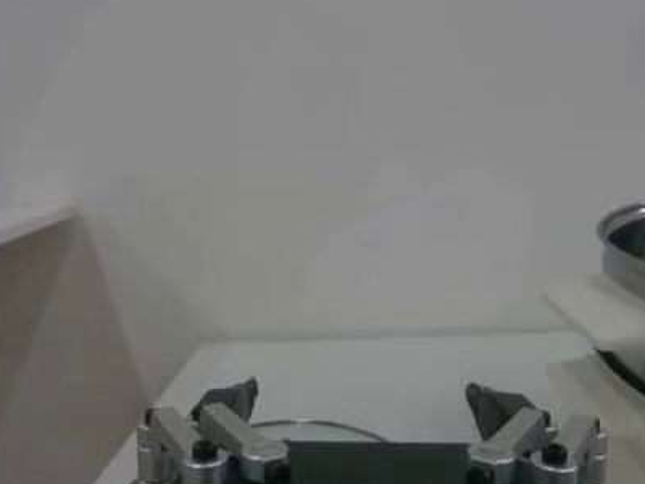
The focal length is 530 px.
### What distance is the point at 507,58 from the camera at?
63.5 cm

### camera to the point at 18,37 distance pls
71.2 cm

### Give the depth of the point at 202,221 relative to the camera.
73.3 cm

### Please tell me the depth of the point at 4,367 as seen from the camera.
83.2 cm

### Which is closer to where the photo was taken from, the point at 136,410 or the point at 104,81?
the point at 104,81

